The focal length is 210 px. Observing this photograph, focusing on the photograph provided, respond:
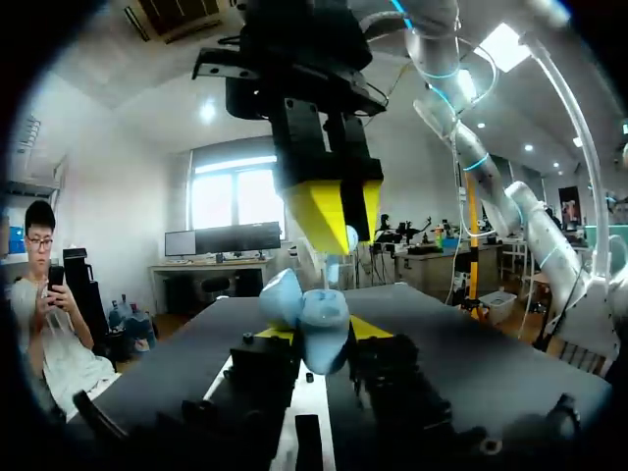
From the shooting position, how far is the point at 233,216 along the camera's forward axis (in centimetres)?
279.1

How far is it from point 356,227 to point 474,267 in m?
1.00

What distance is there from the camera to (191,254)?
2298 millimetres

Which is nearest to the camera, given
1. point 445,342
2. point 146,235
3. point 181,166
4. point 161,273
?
point 445,342

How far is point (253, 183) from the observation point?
9.265ft

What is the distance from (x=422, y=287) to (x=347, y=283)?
1156 mm

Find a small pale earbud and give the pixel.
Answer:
[349, 238]

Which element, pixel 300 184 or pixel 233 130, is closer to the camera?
pixel 300 184

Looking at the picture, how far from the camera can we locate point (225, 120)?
2.15m

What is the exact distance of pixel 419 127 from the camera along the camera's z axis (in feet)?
8.72

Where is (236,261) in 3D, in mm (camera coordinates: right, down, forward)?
(-949, 239, 2129)

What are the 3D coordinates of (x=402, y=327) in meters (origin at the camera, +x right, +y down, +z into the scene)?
(0.164, 0.180, 0.376)

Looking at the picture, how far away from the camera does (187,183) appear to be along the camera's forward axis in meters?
2.63

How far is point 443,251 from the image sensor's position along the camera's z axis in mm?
1514

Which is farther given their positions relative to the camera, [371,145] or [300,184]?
[371,145]

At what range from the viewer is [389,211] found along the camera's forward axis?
2.81 metres

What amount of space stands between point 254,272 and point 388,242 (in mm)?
1426

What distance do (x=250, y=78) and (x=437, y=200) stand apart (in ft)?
10.82
